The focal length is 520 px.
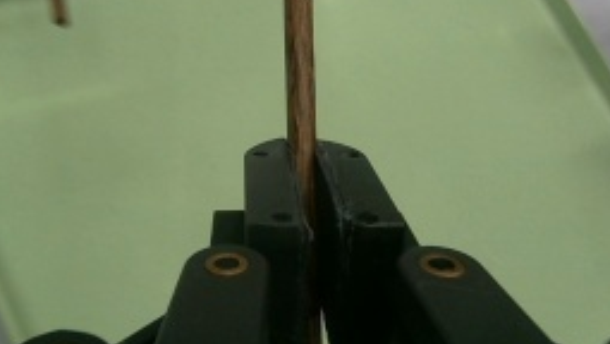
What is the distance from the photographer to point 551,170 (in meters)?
0.305

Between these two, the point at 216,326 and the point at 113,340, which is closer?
the point at 216,326

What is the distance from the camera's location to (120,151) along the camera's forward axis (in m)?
0.176

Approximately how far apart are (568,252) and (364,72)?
14.5cm

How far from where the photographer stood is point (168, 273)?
0.170m

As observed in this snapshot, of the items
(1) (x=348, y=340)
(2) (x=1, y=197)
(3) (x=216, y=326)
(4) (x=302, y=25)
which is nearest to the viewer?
(3) (x=216, y=326)

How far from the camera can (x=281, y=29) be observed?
0.774 feet

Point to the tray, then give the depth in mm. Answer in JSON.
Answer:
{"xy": [482, 68], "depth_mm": 307}

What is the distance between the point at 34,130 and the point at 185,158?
0.173 feet

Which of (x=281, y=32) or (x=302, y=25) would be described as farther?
(x=281, y=32)

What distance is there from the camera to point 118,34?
192mm

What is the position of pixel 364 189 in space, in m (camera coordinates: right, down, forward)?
(0.010, 0.003, 0.091)

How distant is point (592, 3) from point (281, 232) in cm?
41.1

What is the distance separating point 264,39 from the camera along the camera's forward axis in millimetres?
229

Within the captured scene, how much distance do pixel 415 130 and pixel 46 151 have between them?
0.554 ft

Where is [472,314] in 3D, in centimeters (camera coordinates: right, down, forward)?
(2.0, 1.7, 6.6)

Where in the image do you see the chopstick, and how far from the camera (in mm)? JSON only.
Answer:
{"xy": [297, 34], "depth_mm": 108}

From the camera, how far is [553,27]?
36.5 cm

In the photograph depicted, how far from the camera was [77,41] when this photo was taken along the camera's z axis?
0.182m
